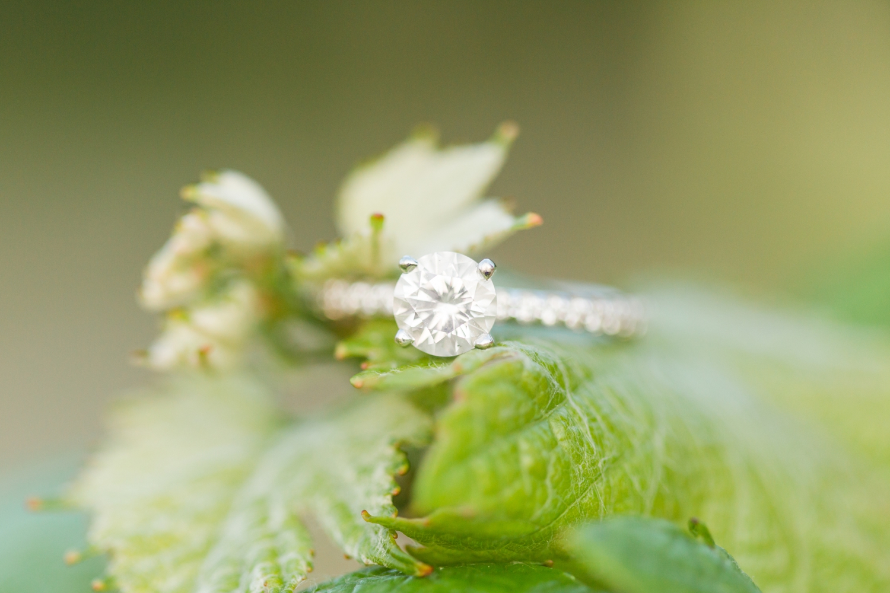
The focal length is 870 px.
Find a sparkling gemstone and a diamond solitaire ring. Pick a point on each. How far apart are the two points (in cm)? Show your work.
Sparkling gemstone: at (445, 304), depth ≈ 4.7 cm
Diamond solitaire ring: at (475, 305), depth ≈ 4.7 cm
Gap in the image plane ≈ 0.2 cm
Depth gap = 4.7 - 4.7 = 0.0 cm
Distance = √(gap in the image plane² + depth gap²) = √(0.2² + 0.0²) = 0.2 cm
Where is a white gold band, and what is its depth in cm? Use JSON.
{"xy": [509, 306], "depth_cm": 5.7}
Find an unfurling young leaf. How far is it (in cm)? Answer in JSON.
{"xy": [418, 207], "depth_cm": 5.9}
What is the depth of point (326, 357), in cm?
6.2
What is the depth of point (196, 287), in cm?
5.5
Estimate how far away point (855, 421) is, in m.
0.076
